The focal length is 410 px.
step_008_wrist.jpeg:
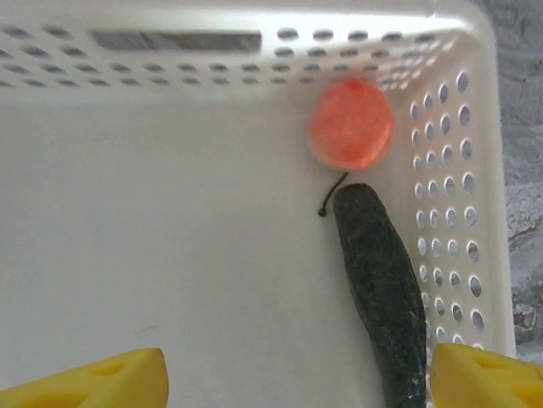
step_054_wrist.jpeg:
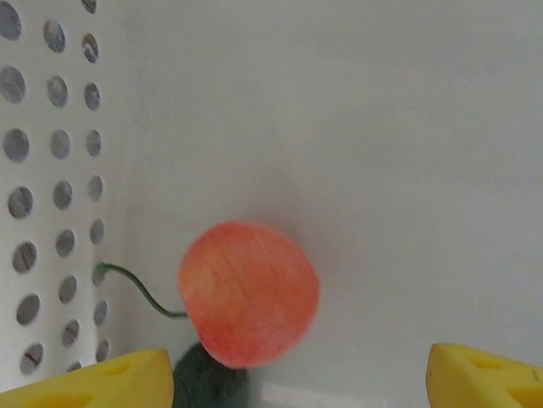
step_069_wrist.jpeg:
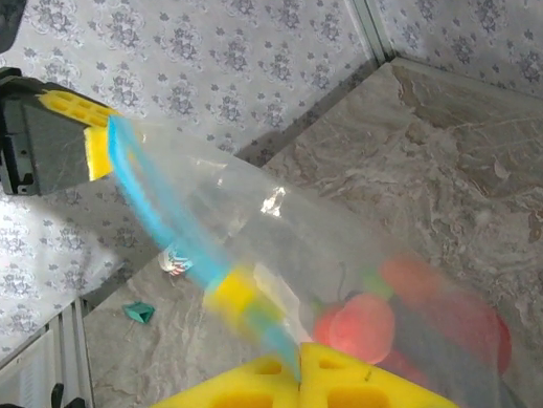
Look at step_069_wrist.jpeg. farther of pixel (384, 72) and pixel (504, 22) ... Pixel (384, 72)
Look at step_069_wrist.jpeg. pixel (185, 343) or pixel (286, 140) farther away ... Pixel (286, 140)
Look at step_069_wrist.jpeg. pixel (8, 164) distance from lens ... 0.26 metres
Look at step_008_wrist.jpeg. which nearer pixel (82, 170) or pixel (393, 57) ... Pixel (393, 57)
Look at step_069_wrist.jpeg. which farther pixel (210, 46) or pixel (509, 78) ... Pixel (210, 46)
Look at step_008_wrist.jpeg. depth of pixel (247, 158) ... 0.23 metres
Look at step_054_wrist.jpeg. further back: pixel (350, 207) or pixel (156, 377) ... Pixel (350, 207)
